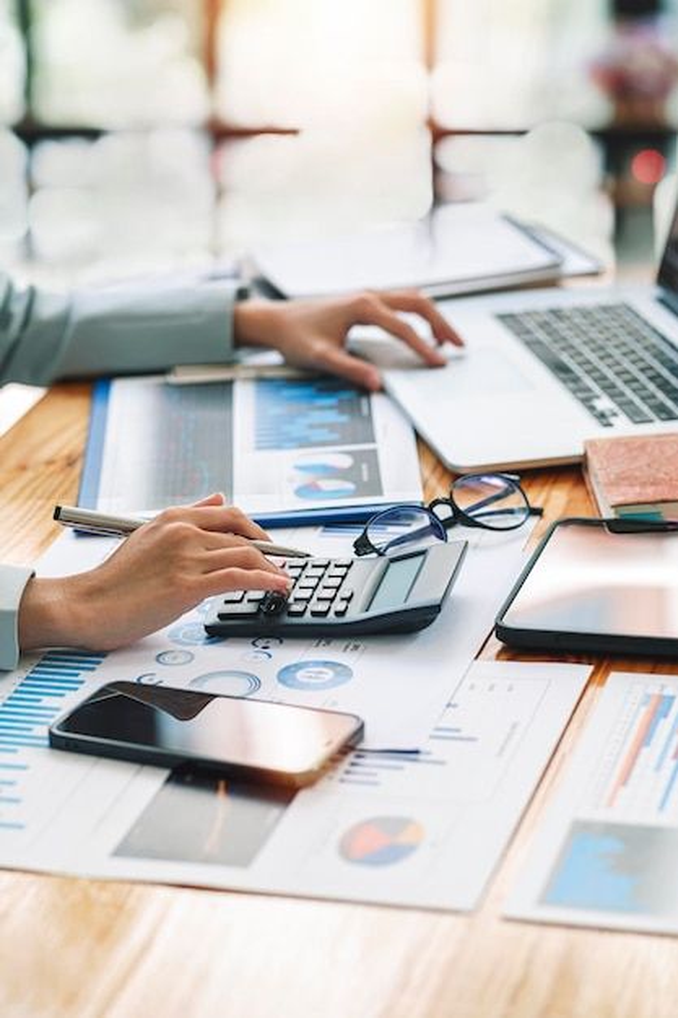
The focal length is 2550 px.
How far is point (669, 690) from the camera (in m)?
1.242
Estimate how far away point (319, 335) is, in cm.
171.3
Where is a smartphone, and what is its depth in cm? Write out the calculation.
Location: (208, 734)
Edge pixels: (59, 721), (355, 743)
Apparent size = √((355 − 59)² + (743 − 721)²) = 297 px
Physical size ≈ 14.1 cm
Depth = focal length × physical size ÷ apparent size = 2550 × 14.1 ÷ 297 = 121.1 cm
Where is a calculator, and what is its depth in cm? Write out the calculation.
Location: (345, 597)
Edge pixels: (205, 620), (456, 574)
Apparent size = √((456 − 205)² + (620 − 574)²) = 255 px
Physical size ≈ 13.2 cm
Depth = focal length × physical size ÷ apparent size = 2550 × 13.2 ÷ 255 = 132.0 cm
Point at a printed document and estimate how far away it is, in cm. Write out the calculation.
Location: (247, 446)
Edge pixels: (88, 446), (413, 449)
Apparent size = √((413 − 88)² + (449 − 446)²) = 325 px
Physical size ≈ 20.1 cm
Depth = focal length × physical size ÷ apparent size = 2550 × 20.1 ÷ 325 = 157.7 cm
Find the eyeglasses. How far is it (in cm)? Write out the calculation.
Location: (449, 513)
Edge pixels: (353, 542), (524, 493)
Apparent size = √((524 − 353)² + (542 − 493)²) = 178 px
Physical size ≈ 10.1 cm
Depth = focal length × physical size ÷ apparent size = 2550 × 10.1 ÷ 178 = 144.7 cm
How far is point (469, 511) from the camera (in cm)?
145.5
